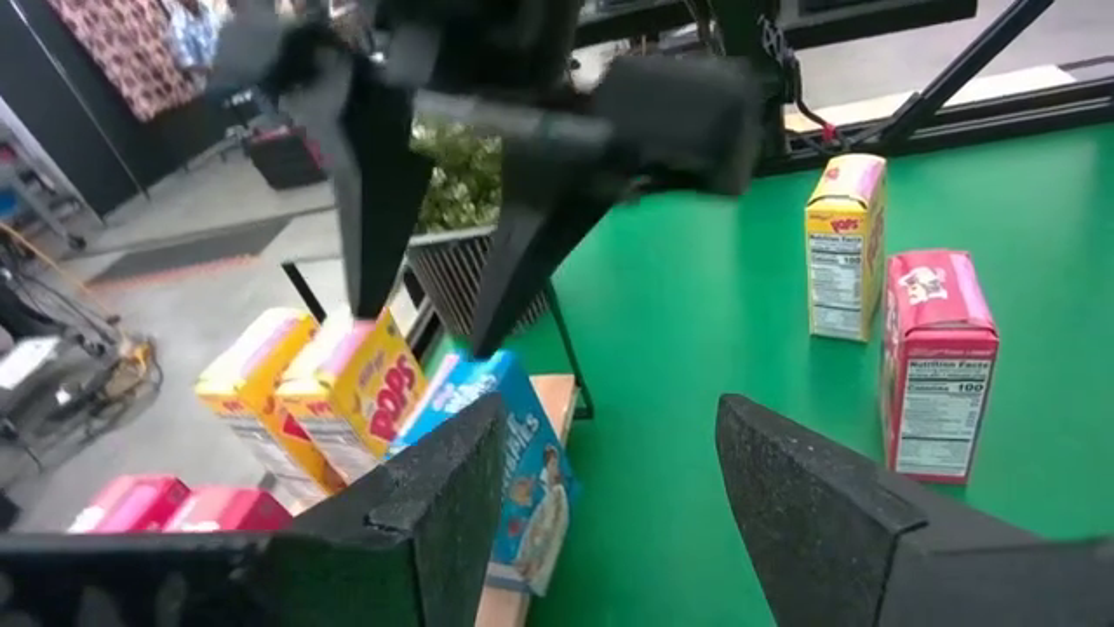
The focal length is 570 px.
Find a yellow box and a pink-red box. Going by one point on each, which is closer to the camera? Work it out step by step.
Yellow box: at (354, 380), depth ≈ 32.4 cm
Pink-red box: at (136, 504), depth ≈ 26.9 cm
Comparison: 26.9 < 32.4
Closer: pink-red box
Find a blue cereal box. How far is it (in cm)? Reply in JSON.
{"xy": [540, 485], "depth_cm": 30.4}
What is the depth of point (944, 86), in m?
0.587
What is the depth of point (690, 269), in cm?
57.5
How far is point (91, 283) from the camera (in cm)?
360.4
